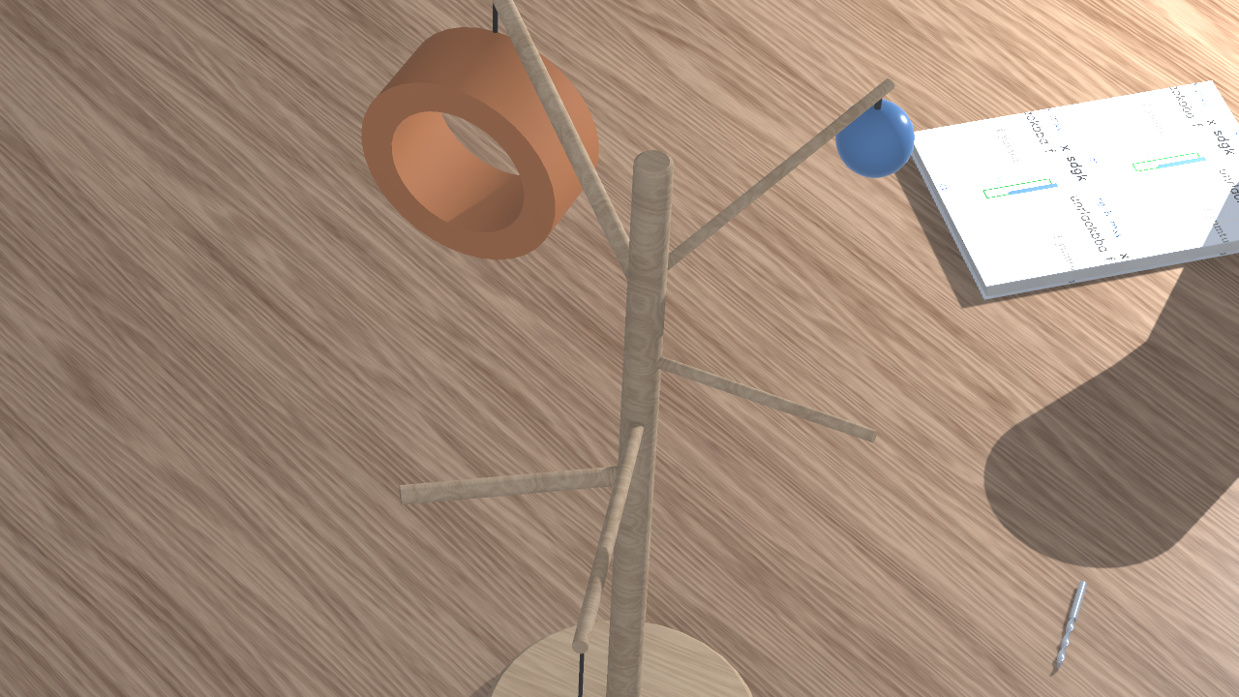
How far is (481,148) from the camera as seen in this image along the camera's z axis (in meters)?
2.199

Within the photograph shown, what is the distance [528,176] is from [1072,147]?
0.624 metres

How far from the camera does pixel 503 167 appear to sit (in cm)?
218.7

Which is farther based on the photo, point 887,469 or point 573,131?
point 887,469

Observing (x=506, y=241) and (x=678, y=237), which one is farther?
(x=678, y=237)

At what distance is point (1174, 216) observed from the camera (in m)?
2.160

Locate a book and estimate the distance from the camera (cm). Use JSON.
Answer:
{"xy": [1087, 188], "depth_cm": 217.5}

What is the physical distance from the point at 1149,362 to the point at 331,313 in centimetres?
50.6

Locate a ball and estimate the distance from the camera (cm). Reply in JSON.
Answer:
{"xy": [877, 141], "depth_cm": 167.9}

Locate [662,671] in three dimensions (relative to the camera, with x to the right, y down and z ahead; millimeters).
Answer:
(24, 180, 1886)

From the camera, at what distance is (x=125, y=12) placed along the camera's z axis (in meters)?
2.281

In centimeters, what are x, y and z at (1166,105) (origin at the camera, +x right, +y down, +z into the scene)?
(36.1, -16.1, 223.4)

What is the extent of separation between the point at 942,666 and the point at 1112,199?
398mm

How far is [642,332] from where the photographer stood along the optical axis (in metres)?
1.623

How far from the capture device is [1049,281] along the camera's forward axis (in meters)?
2.126

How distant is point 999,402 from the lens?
81.01 inches

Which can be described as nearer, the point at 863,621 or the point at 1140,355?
the point at 863,621

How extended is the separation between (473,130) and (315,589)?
15.76 inches

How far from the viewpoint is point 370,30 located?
2.276 m
